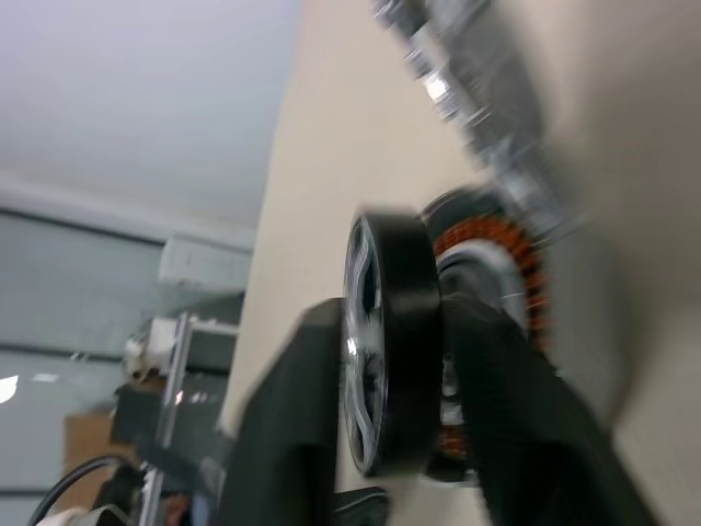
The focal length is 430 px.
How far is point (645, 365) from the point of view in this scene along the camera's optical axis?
0.341 feet

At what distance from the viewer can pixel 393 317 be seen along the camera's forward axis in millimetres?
85

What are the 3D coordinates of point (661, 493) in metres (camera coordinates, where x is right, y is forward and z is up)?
(0.070, 0.095, -0.051)

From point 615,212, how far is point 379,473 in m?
0.092

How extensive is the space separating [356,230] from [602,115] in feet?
0.269

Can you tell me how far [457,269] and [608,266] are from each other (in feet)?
0.146

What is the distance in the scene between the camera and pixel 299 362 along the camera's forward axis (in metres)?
0.070

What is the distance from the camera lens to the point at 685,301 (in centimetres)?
9.9

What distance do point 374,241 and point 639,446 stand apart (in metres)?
0.080

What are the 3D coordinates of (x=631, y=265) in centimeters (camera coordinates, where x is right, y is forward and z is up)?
(7.4, 11.1, -0.1)

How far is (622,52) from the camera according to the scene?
0.124 m

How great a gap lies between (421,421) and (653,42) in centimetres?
11.9

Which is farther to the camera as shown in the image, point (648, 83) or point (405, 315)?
point (648, 83)

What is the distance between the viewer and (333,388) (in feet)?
0.220

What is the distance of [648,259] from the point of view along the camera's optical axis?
10.8 cm

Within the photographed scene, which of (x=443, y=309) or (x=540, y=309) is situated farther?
(x=540, y=309)

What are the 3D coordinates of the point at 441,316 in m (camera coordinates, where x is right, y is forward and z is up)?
(0.019, 0.086, -0.011)

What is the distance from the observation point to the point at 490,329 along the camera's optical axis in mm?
77

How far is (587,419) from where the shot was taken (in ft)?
0.209

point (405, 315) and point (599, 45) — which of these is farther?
point (599, 45)
